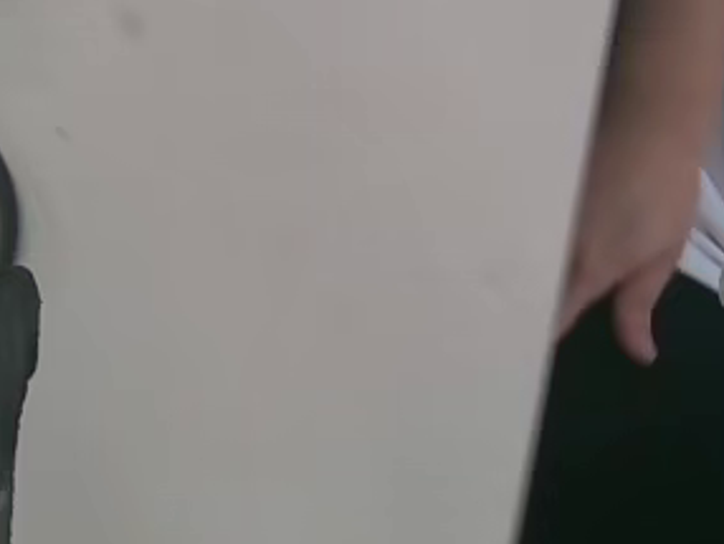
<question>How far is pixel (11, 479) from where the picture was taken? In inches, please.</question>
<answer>Around 3.8 inches</answer>
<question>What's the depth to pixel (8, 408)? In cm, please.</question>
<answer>Around 9.5 centimetres</answer>
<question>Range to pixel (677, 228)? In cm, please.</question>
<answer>Around 43.4 centimetres</answer>
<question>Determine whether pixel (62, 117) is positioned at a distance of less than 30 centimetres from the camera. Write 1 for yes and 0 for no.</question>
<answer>1</answer>
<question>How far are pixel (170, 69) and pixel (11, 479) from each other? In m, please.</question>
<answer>Around 0.118 metres</answer>
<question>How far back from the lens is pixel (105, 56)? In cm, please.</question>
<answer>Around 18.9 centimetres</answer>
